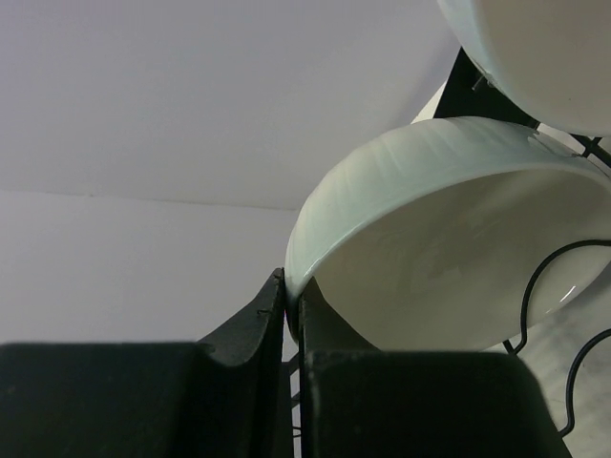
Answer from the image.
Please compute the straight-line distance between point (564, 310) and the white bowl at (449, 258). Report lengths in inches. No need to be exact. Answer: approx 2 in
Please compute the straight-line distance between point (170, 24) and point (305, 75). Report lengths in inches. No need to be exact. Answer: approx 4 in
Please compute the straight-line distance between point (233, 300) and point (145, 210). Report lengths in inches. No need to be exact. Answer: approx 8 in
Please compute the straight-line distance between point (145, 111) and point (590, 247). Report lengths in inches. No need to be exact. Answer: approx 15 in
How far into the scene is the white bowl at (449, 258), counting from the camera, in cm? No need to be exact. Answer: Looks like 17 cm.
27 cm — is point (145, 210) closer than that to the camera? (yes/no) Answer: No
